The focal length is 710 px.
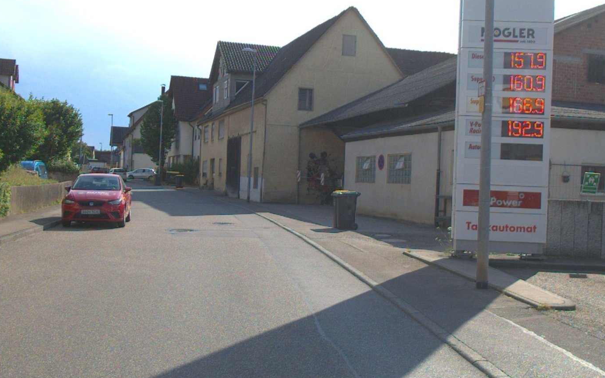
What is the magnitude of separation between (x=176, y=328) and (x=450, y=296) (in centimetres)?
367

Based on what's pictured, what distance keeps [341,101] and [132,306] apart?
34.2m

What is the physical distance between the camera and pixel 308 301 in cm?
872

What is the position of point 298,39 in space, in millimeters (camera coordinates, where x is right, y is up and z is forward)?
(-328, 10111, 50563)

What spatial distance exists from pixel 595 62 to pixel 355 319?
89.3 ft

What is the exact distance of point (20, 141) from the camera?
2094cm

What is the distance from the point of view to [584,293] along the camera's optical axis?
9.83 m

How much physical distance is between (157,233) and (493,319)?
12068mm

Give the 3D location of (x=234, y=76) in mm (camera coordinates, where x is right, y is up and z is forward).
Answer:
(-4769, 7521, 49808)

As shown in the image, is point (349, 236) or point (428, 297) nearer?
point (428, 297)

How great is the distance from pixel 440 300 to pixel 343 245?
701 centimetres

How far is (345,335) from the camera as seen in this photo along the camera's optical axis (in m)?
6.86

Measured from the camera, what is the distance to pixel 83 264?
11713mm

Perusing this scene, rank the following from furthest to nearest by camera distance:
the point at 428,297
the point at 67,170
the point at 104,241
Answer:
the point at 67,170
the point at 104,241
the point at 428,297

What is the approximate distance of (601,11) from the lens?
1239 inches

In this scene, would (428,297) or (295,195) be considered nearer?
(428,297)

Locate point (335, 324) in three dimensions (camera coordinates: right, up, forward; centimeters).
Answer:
(34, -133, 741)

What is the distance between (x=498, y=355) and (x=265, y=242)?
10.5 meters

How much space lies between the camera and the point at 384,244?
17730 millimetres

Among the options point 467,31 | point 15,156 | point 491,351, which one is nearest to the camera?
point 491,351

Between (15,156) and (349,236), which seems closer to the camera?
(349,236)

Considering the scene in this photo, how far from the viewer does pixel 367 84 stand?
4209cm

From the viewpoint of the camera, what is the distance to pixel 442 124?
2278cm
